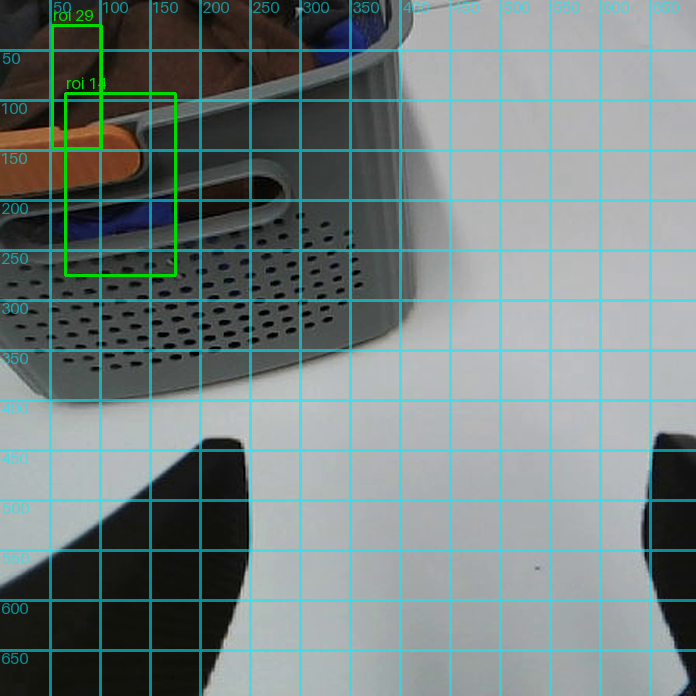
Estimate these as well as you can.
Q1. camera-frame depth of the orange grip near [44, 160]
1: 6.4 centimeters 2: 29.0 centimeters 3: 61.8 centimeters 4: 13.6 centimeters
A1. 2

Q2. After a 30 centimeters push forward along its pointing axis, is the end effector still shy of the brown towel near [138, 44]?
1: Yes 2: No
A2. 1

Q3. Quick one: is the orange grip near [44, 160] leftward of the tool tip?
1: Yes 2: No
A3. 1

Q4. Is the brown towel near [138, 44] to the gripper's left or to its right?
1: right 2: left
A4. 2

